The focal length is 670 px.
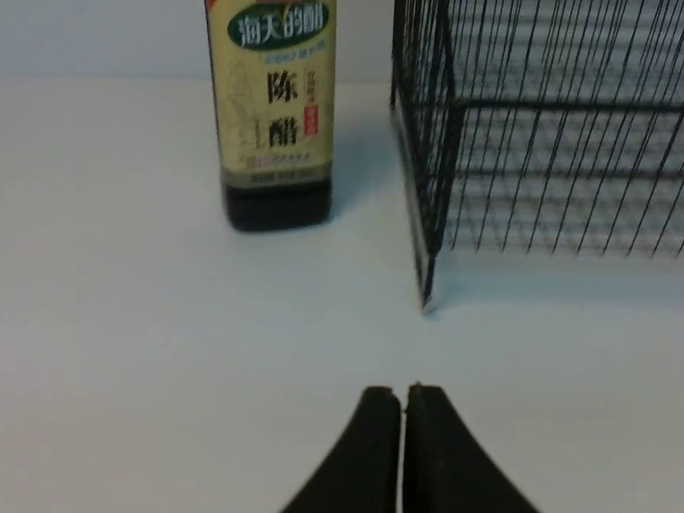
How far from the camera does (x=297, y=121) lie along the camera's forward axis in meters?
0.37

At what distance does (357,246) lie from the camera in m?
0.41

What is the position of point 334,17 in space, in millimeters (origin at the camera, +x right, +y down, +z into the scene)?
(-3, -122, 350)

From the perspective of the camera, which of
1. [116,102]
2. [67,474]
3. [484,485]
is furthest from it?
[116,102]

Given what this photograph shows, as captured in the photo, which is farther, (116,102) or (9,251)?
(116,102)

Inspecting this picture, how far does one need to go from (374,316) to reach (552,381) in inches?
3.86

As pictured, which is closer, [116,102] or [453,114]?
[453,114]

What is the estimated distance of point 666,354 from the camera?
1.143 feet

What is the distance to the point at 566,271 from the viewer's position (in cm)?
39.7

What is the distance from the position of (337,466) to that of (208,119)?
461 millimetres

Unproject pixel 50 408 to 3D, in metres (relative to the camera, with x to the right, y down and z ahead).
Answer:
(-0.128, 0.067, 0.307)

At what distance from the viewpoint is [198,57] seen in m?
0.56

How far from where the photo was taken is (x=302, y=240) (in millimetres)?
409

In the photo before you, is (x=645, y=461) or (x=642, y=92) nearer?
(x=645, y=461)

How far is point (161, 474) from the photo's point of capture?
0.929 ft

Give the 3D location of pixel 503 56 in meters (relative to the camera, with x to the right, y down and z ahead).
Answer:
(0.136, -0.168, 0.562)

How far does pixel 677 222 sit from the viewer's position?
422 mm

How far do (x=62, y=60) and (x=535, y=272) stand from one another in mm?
410

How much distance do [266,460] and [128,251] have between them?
16.4 cm

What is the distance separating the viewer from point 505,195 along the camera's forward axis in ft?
1.46

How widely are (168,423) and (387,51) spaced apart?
14.68 inches

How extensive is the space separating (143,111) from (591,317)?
14.02 inches

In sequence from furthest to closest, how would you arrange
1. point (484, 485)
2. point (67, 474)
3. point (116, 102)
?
point (116, 102) → point (67, 474) → point (484, 485)
